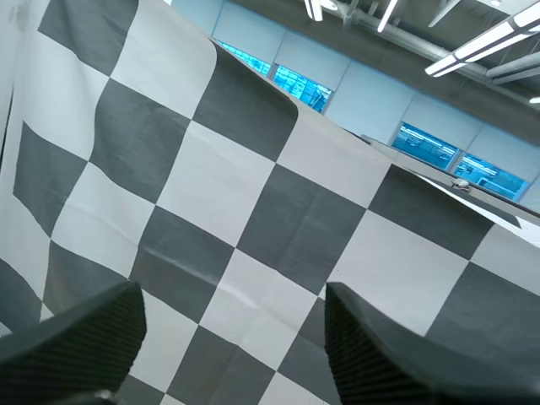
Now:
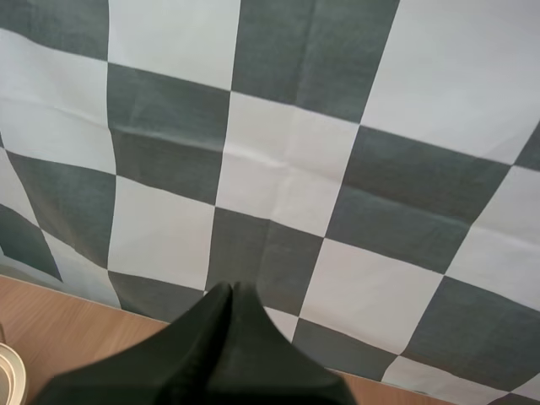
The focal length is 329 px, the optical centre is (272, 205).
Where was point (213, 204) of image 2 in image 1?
[197, 323]
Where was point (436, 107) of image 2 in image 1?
[368, 300]
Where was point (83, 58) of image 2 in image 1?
[139, 197]
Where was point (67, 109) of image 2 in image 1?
[111, 224]
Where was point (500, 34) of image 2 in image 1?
[409, 268]
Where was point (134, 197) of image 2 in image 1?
hidden
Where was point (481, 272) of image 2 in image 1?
out of view
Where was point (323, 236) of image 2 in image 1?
[276, 370]
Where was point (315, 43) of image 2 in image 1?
[299, 238]
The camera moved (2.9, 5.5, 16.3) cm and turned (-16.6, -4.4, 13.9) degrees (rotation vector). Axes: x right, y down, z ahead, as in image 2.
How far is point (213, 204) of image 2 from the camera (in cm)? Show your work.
In image 1: (197, 323)
Lens distortion: small
Corrected for the turn = (197, 323) rotated by (16.6, 4.4, -13.9) degrees = (244, 233)
Disparity in x = 244 - 213 = 31 px
Pixels from centre = 244 - 272 = -28 px
Depth = (focal length * move right - pixels from centre * move ahead) / disparity = (329 * 2.9 - (-28) * 16.3) / 31 = (954.1 - (-456.4)) / 31 = 1410.5 / 31 = 45.5 cm
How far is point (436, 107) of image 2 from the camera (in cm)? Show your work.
In image 1: (368, 300)
Lens distortion: small
Corrected for the turn = (368, 300) rotated by (16.6, 4.4, -13.9) degrees = (401, 176)
Disparity in y = 176 - 107 = 69 px
Pixels from centre = 176 - 205 = -29 px
Depth = (focal length * move down - pixels from centre * move ahead) / disparity = (329 * 5.5 - (-29) * 16.3) / 69 = (1809.5 - (-472.7)) / 69 = 2282.2 / 69 = 33.1 cm
